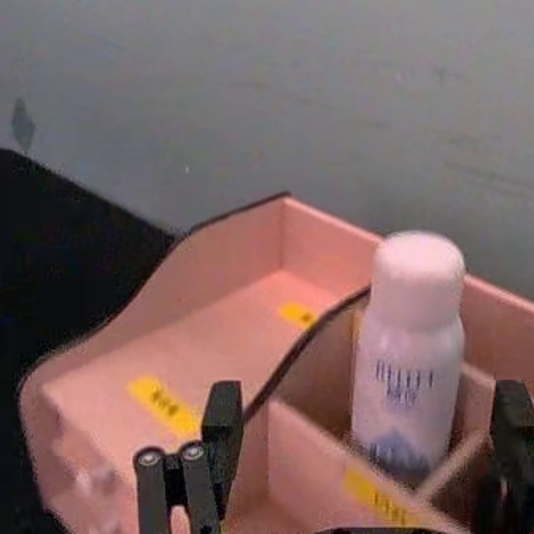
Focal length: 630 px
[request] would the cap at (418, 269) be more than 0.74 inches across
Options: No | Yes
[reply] Yes
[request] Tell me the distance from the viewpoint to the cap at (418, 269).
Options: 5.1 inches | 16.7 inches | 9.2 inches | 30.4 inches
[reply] 9.2 inches
